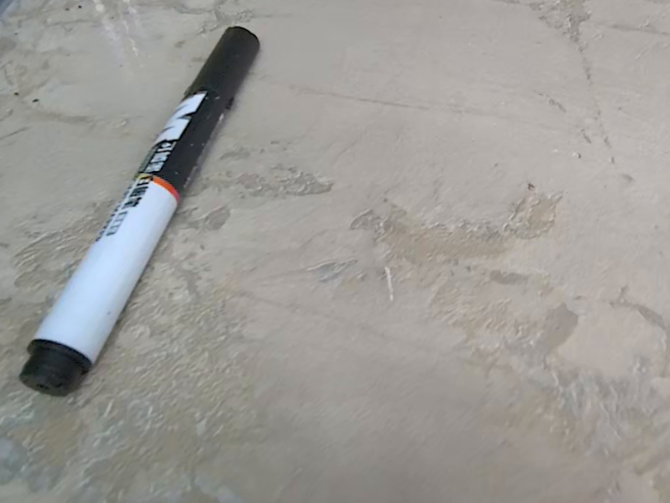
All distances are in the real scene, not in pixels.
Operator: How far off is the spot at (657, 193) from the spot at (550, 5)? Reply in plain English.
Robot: Looks like 0.114 m.
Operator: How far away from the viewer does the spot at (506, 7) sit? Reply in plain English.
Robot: Estimated at 0.278 m.
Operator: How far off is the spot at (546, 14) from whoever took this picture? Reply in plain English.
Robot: 0.273 m from the camera.
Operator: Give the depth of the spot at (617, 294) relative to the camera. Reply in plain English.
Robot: The spot at (617, 294) sits about 0.190 m away.
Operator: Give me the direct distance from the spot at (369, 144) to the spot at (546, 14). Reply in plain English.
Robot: Approximately 0.114 m.
